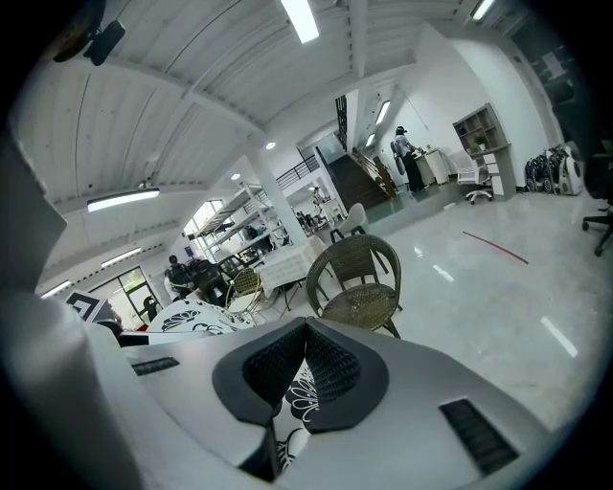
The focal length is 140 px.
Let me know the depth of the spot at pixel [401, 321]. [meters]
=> 0.818 meters
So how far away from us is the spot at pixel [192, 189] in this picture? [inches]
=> 100.5 inches
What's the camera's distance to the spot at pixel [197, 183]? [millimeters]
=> 2697 millimeters
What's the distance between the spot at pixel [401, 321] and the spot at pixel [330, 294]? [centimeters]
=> 85.2 centimeters
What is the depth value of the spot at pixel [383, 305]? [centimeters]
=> 60.3 centimeters
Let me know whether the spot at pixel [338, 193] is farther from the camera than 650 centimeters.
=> no
